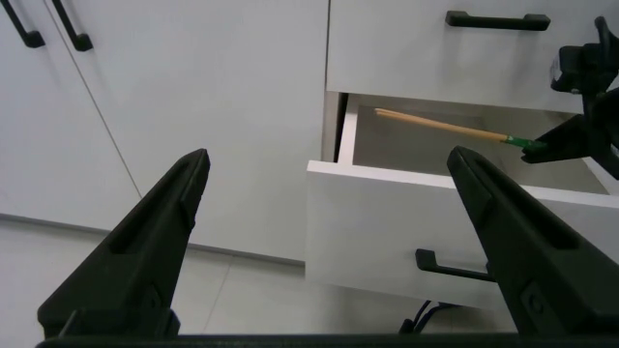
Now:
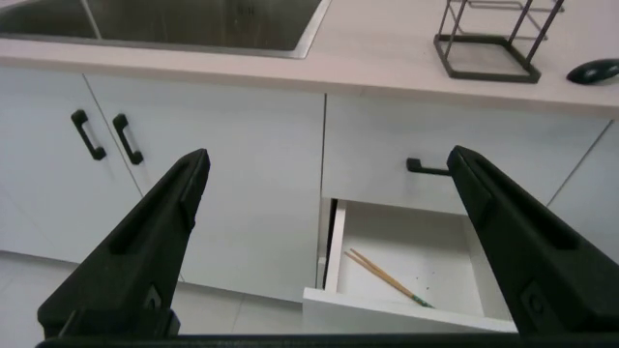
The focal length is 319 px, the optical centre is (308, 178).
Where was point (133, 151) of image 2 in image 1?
[78, 33]
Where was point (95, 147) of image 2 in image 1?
[28, 30]
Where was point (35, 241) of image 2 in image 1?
out of view
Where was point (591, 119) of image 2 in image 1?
out of view
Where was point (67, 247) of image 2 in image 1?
[20, 198]
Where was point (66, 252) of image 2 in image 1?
[20, 205]
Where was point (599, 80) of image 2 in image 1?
out of view
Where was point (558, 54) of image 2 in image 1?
out of view
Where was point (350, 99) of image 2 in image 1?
out of view
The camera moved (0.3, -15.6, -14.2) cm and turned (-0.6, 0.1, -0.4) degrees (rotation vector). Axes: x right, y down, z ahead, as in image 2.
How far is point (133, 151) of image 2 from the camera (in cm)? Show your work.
Same point in image 1: (78, 33)
Lens distortion: small
With the camera's turn undone = (78, 33) rotated by (0.6, -0.1, 0.4) degrees = (77, 27)
Shift in y = 27 - 151 = -124 px
Pixels from centre = 27 - 178 = -151 px
Depth = (focal length × move down - pixels from centre × move ahead) / shift = (319 × (-15.6) - (-151) × (-14.2)) / (-124) = (-4976.4 - 2144.2) / (-124) = -7120.6 / (-124) = 57.4 cm
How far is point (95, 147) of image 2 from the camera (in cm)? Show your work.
Same point in image 1: (28, 30)
Lens distortion: small
With the camera's turn undone = (28, 30) rotated by (0.6, -0.1, 0.4) degrees = (27, 24)
Shift in y = 24 - 147 = -123 px
Pixels from centre = 24 - 178 = -154 px
Depth = (focal length × move down - pixels from centre × move ahead) / shift = (319 × (-15.6) - (-154) × (-14.2)) / (-123) = (-4976.4 - 2186.8) / (-123) = -7163.2 / (-123) = 58.2 cm
